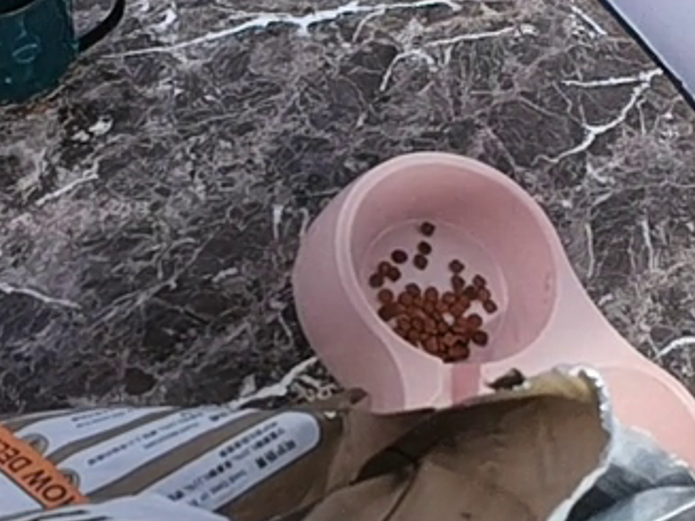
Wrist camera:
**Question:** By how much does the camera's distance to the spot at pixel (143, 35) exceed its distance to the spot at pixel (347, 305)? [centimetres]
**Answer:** 11

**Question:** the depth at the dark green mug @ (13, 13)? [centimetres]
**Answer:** 37

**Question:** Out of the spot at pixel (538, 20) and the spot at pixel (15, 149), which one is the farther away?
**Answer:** spot at pixel (538, 20)

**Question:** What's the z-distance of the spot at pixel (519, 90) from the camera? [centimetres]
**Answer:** 54

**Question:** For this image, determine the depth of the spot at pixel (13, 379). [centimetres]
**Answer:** 36

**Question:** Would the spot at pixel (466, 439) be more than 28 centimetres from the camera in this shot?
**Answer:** no

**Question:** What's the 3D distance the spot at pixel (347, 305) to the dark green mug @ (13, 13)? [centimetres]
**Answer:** 25

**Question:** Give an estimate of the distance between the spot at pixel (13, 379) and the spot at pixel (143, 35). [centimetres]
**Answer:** 26

